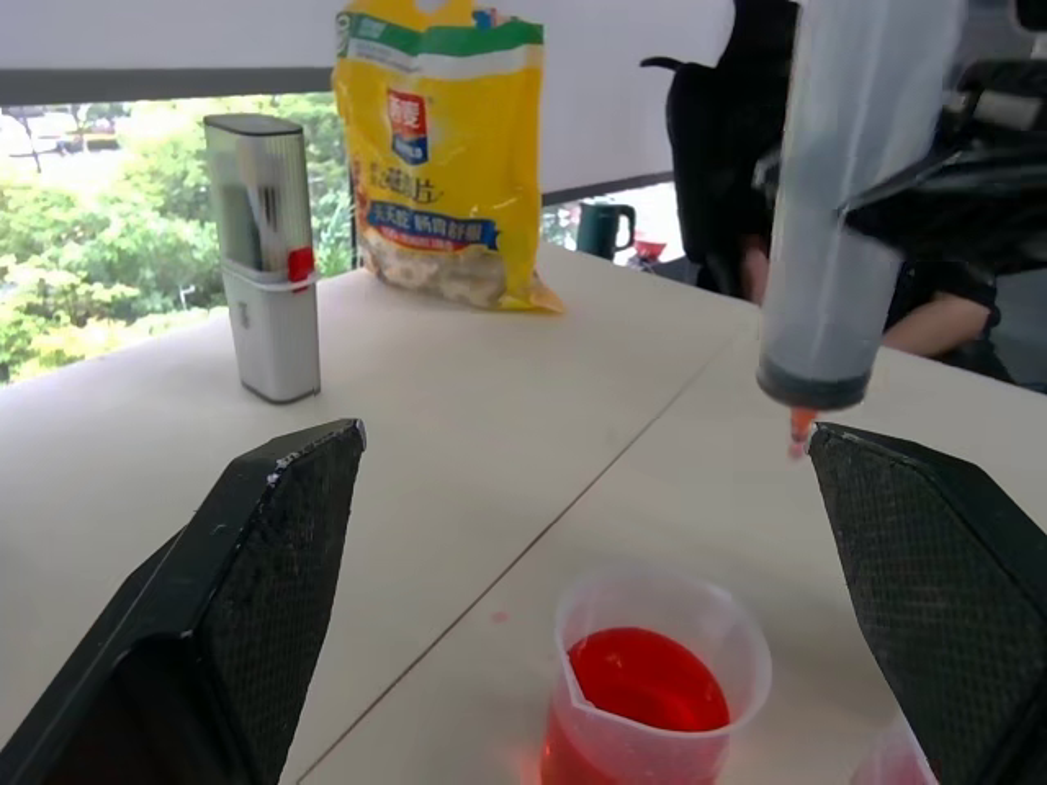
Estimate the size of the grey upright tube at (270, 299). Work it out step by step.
Real size ≈ 19.8 cm
Opposite edges: (252, 114), (281, 402)
Size in the image = √((281 - 252)² + (402 - 114)²) = 289 px
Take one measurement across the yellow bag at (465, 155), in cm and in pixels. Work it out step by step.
Real size ≈ 18.9 cm
Opposite edges: (348, 163), (538, 151)
Size in the image = √((538 - 348)² + (163 - 151)²) = 190 px
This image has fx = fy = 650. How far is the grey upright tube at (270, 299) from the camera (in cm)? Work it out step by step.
Distance = focal length × real size / size in the image = 650 × 19.8 / 289 = 44.5 cm
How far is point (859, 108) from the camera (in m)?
0.166
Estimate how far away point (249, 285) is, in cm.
43.9
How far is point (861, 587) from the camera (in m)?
0.086
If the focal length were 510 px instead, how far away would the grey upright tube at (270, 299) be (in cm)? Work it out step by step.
Distance = focal length × real size / size in the image = 510 × 19.8 / 289 = 34.9 cm
